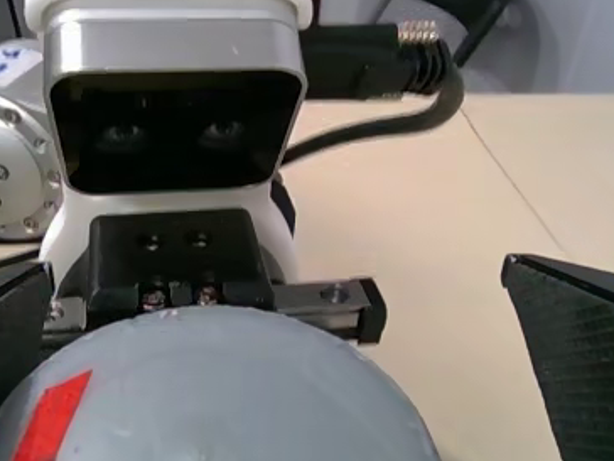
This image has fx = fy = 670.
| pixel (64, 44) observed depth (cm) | 10.0 |
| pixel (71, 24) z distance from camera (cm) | 10.1 |
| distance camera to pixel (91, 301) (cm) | 12.0 |
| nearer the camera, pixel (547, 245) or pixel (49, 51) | pixel (49, 51) |
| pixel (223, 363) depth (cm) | 7.7 |
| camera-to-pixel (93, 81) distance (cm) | 10.1 |
